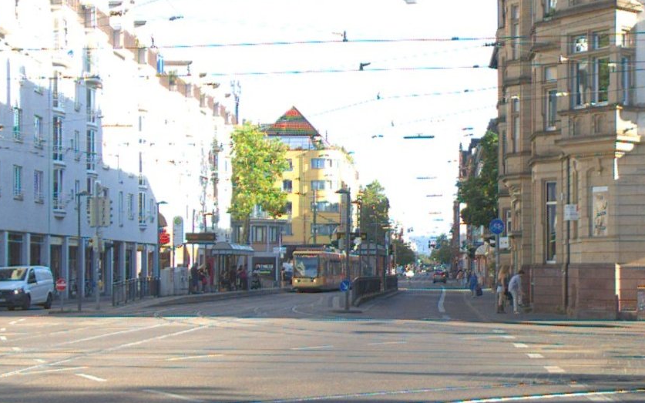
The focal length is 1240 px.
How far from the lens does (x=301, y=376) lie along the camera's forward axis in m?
17.2

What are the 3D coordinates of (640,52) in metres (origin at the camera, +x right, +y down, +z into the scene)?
(10.00, -4.47, 38.69)

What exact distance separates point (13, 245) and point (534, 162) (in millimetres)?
36268

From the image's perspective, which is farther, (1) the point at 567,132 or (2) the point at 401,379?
(1) the point at 567,132

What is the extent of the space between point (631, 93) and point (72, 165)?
4208 centimetres

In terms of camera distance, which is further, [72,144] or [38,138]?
[72,144]

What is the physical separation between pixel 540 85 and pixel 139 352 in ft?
87.0

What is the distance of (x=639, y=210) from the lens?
126 feet

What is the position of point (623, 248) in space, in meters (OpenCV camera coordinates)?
(9.45, 1.39, 38.57)

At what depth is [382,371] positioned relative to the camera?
17988 millimetres

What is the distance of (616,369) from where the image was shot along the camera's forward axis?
18444 millimetres

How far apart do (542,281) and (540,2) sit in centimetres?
990

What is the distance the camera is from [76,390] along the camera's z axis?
15688 millimetres

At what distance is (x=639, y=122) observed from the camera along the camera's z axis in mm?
38618

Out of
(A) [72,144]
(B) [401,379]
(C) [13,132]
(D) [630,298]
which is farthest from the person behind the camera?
(A) [72,144]

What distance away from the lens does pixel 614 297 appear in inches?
1513

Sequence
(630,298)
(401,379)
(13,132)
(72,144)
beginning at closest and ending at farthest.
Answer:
(401,379) < (630,298) < (13,132) < (72,144)

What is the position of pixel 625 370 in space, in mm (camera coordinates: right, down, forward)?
(4559, 2412, 18392)

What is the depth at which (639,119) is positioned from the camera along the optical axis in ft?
127

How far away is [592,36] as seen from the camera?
39.1 m

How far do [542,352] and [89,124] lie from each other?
5752 cm

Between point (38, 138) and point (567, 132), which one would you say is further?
point (38, 138)

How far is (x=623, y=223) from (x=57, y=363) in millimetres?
22801
